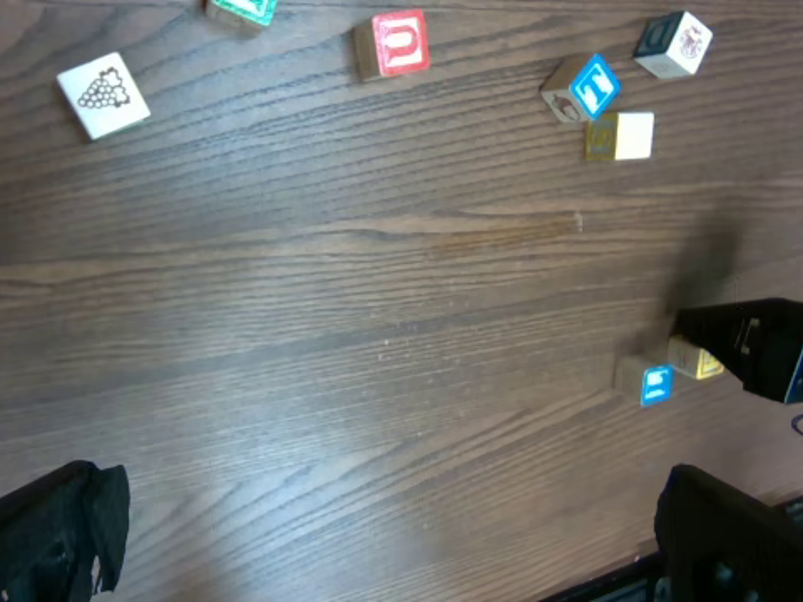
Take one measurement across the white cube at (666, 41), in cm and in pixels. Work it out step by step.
Actual span ≈ 4.1 cm
Edge pixels: (647, 32), (702, 59)
Span in pixels = √((702 - 647)² + (59 - 32)²) = 61 px
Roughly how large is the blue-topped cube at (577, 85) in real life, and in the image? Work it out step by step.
Actual span ≈ 4.2 cm
Edge pixels: (558, 66), (603, 111)
Span in pixels = √((603 - 558)² + (111 - 66)²) = 64 px
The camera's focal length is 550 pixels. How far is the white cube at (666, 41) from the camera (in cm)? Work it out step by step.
Distance from the camera = focal length × actual span / span in pixels = 550 × 4.1 / 61 = 37.0 cm
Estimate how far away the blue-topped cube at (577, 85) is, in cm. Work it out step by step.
Distance from the camera = focal length × actual span / span in pixels = 550 × 4.2 / 64 = 36.1 cm
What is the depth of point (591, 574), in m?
0.52
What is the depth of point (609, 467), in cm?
48.9
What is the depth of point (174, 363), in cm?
32.3
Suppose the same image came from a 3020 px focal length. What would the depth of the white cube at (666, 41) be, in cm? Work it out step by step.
Distance from the camera = focal length × actual span / span in pixels = 3020 × 4.1 / 61 = 203.0 cm
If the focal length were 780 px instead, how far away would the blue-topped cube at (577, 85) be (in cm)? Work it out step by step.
Distance from the camera = focal length × actual span / span in pixels = 780 × 4.2 / 64 = 51.2 cm
